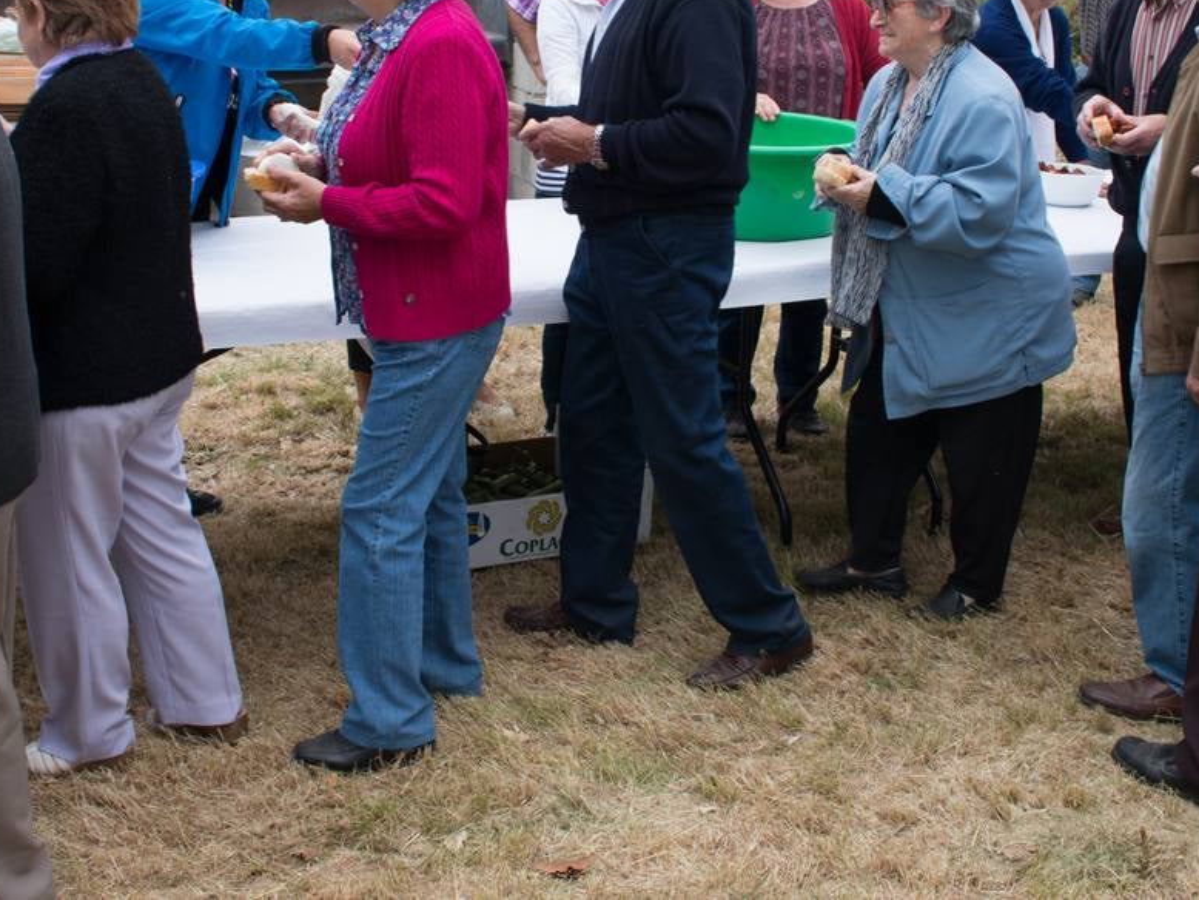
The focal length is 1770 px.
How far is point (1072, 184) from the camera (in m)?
5.45
